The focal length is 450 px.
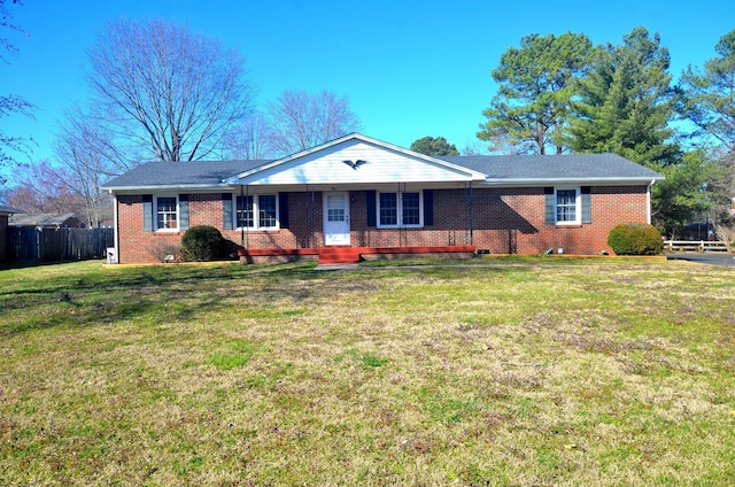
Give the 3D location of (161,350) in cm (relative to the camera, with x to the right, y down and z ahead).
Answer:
(-219, 114, 484)

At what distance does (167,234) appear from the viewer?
1661 centimetres

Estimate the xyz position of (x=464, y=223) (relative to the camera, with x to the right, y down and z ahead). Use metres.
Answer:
(3.55, -0.73, 16.61)

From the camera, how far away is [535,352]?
4.56 metres

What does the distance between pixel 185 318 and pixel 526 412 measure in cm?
491

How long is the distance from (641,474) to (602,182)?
51.2 feet

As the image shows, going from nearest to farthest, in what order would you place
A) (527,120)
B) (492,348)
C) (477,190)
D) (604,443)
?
(604,443)
(492,348)
(477,190)
(527,120)

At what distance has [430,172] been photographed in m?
15.0

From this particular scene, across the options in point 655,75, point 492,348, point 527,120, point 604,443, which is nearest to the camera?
point 604,443

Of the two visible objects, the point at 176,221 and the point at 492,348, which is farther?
the point at 176,221

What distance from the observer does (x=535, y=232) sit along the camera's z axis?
16.5 metres

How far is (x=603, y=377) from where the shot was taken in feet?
12.6

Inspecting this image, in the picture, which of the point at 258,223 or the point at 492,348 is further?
the point at 258,223

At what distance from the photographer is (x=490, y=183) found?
16.2m

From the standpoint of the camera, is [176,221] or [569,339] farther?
[176,221]

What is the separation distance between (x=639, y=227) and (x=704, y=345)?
38.8ft

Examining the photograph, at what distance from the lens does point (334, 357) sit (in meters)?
4.49

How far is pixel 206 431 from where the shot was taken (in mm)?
2996

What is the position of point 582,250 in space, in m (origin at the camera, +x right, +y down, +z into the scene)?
(7.78, 0.27, 16.42)

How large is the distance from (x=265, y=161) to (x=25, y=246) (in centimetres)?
1246

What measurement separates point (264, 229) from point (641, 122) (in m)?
21.6

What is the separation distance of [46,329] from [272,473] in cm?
508

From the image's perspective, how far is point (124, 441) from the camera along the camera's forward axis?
9.45 feet
